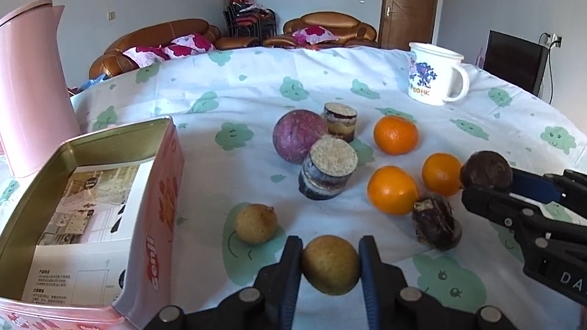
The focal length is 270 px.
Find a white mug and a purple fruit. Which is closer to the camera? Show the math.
White mug: pixel (433, 66), depth: about 38.2 cm
Purple fruit: pixel (297, 131), depth: about 22.1 cm
Depths: 22.1 < 38.2
Answer: purple fruit
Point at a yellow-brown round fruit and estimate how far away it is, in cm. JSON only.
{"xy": [329, 259], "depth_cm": 10.2}
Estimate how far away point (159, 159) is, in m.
0.164
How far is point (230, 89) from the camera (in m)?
0.384
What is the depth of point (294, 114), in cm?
22.8
